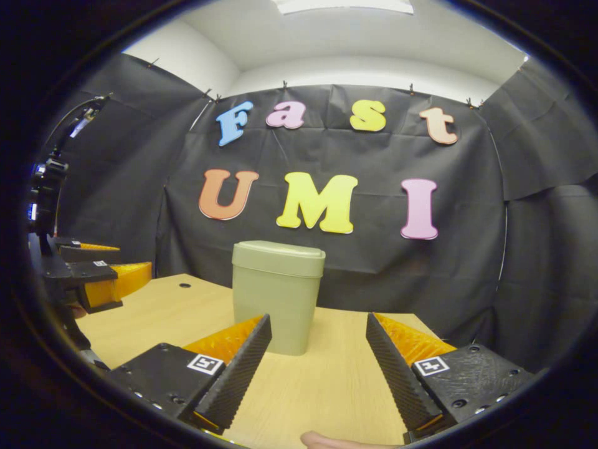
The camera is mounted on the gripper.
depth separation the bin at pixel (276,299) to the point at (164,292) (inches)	9.5
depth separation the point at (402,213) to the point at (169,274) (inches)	9.3
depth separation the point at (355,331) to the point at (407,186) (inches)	8.7
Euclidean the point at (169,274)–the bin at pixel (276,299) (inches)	39.2
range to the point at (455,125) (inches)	26.8
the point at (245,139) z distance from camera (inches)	40.4
